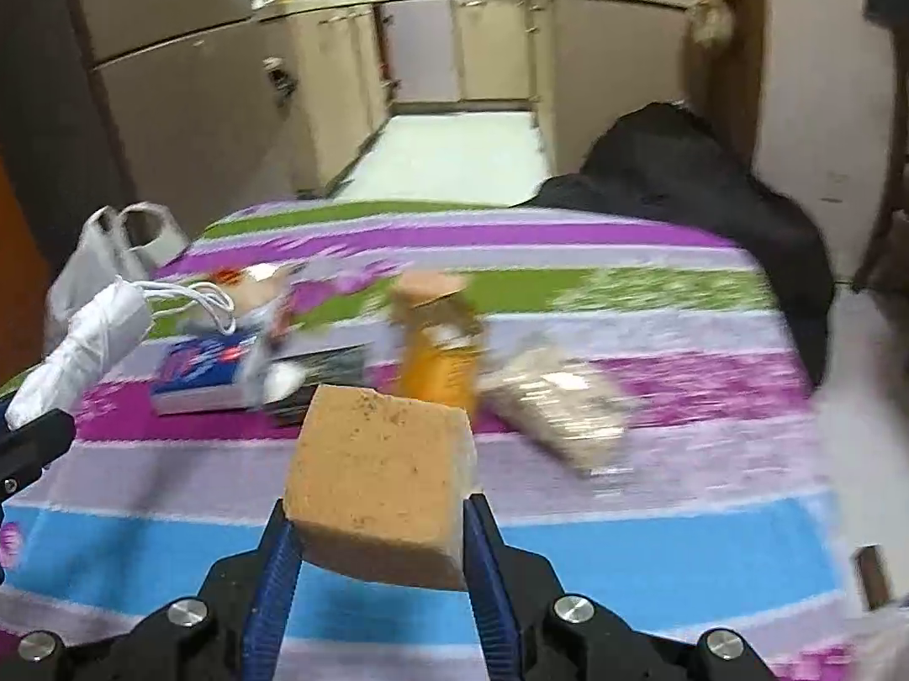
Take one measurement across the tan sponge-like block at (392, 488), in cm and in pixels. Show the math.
Actual span ≈ 3.8 cm
Opposite edges: (287, 475), (468, 498)
Span in pixels = √((468 - 287)² + (498 - 475)²) = 182 px
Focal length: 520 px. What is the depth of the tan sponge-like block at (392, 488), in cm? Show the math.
Depth = focal length × actual span / span in pixels = 520 × 3.8 / 182 = 10.9 cm
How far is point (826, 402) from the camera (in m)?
0.82
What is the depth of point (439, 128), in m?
2.49
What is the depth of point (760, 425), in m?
0.24
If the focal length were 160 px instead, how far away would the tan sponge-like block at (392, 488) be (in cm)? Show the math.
Depth = focal length × actual span / span in pixels = 160 × 3.8 / 182 = 3.3 cm
